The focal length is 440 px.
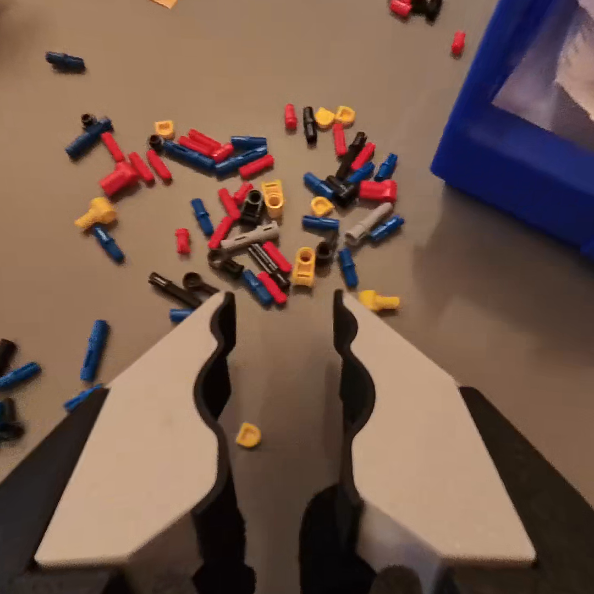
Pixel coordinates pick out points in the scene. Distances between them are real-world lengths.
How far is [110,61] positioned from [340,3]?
11.5cm

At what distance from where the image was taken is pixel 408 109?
215 mm

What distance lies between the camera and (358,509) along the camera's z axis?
6.7 centimetres

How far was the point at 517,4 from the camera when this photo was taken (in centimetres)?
12.7

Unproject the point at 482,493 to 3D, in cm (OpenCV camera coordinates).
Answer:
(3.0, 3.2, 6.9)

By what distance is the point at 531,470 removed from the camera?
0.07m

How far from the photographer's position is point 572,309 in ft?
0.60

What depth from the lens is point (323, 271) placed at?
186 mm

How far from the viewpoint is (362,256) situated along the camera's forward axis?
0.19 metres

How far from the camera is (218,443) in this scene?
0.256 feet

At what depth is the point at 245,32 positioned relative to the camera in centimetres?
22.7

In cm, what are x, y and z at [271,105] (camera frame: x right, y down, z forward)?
(-1.2, -8.5, 21.3)

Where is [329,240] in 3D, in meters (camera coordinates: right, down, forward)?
(0.013, -0.022, 0.185)
